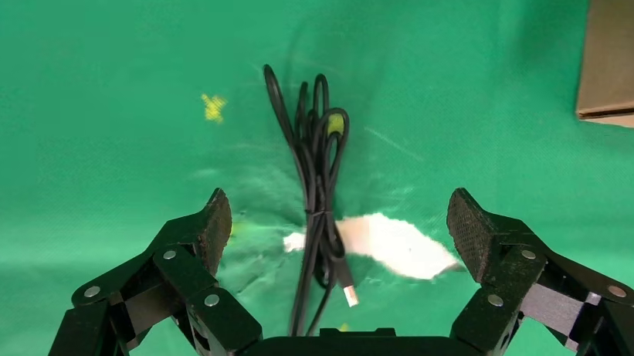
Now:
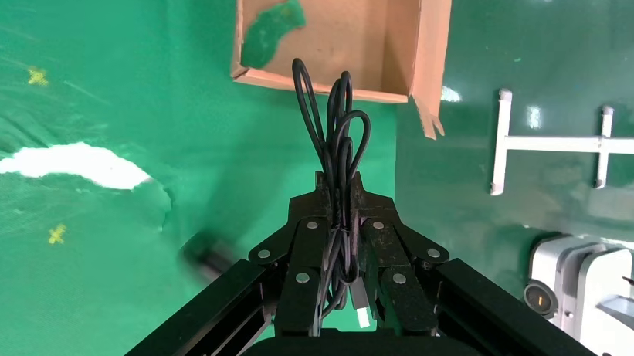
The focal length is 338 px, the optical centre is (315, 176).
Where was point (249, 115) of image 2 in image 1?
[599, 170]
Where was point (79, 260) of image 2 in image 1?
out of view
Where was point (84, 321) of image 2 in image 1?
out of view
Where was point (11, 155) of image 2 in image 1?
[300, 229]
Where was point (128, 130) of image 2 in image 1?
[436, 195]
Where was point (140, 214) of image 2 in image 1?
[440, 316]
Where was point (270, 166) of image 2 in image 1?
[624, 250]
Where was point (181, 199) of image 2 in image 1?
hidden
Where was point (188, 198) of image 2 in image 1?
hidden
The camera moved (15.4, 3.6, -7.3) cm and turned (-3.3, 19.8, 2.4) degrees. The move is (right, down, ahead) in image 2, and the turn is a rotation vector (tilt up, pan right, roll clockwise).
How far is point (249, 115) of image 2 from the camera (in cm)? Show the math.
Match in image 1: (599, 170)
Lens distortion: small
Corrected for the turn = (599, 170) rotated by (3.3, -19.8, -2.4) degrees = (439, 146)
Shift in x = 439 − 249 = 190 px
Pixels from centre = 439 − 315 = 124 px
Depth = (focal length × move right − pixels from centre × move ahead) / shift = (338 × 15.4 − 124 × (-7.3)) / 190 = (5205.2 − (-905.2)) / 190 = 6110.4 / 190 = 32.2 cm
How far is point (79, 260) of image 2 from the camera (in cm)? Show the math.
Match in image 1: out of view, so can't triangulate
Estimated depth ≈ 27.1 cm
